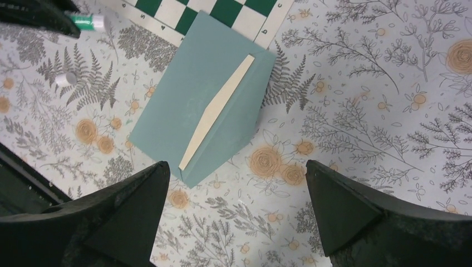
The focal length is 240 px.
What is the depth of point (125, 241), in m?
0.093
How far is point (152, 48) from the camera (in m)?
0.353
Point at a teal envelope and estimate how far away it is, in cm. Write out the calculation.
Pixel: (215, 48)
Edges: (161, 79), (253, 132)
Apparent span = √((253 − 161)² + (132 − 79)²) = 106 px
Real span ≈ 15.5 cm
Depth = focal length × real span ÷ apparent span = 240 × 15.5 ÷ 106 = 35.1 cm
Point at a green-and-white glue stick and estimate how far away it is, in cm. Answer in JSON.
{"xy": [89, 22], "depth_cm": 27.2}
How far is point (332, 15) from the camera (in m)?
0.301
